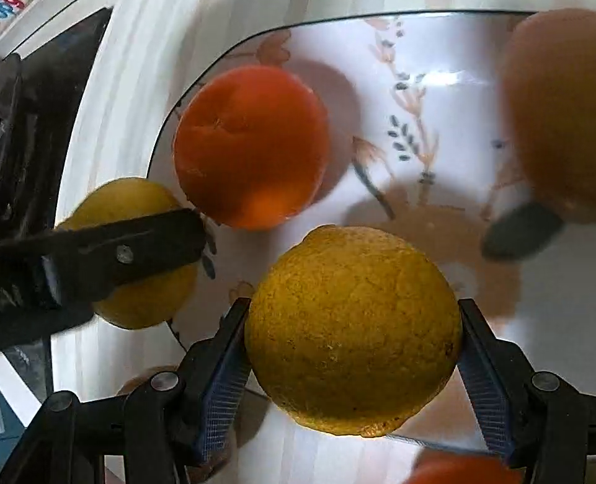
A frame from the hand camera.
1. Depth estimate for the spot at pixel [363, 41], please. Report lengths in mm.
140 mm
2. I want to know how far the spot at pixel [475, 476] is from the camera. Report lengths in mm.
100 mm
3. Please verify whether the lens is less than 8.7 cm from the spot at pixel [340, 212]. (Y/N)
N
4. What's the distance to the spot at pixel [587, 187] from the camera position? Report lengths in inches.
2.8 in
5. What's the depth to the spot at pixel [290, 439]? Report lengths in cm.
17.3 cm
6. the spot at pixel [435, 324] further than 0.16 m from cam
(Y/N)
N
